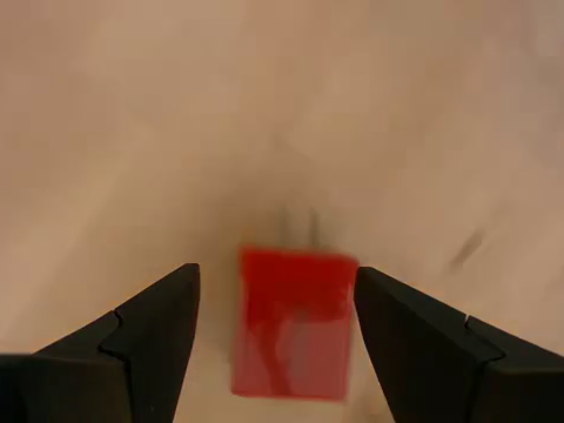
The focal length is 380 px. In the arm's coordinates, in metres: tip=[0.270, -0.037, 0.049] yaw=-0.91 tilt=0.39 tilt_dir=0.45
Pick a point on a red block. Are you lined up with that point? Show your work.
Red block: at (295, 320)
Going straight down, the gripper lands at: (261, 269)
Offset right in the picture ~ 0.012 m
Offset up in the picture ~ -0.018 m
Picture right, in the arm's axes = (cos(yaw), sin(yaw)) = (cos(-0.91), sin(-0.91)) = (0.614, -0.790)
Picture up, in the arm's axes = (-sin(yaw), cos(yaw)) = (0.790, 0.614)
Move = offset right * picture right + offset up * picture up = 0.012 * (0.614, -0.790) + (-0.018) * (0.790, 0.614) = (-0.007, -0.021) m
Target = tip + move = (0.270, -0.037) + (-0.007, -0.021) = (0.263, -0.058) m
Distance to move = sqrt((-0.007)**2 + (-0.021)**2) = 0.022 m
Lined up (within 0.02 m)? 0.022 >= 0.02, so no
